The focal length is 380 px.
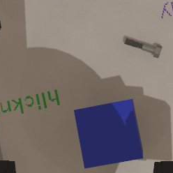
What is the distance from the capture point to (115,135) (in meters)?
0.187

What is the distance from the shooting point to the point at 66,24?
0.223m

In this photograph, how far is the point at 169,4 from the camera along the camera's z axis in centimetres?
21.4

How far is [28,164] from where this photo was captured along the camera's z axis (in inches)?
8.78

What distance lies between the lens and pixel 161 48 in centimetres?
20.9

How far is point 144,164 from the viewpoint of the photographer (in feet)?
0.700

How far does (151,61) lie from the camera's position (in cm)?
21.5
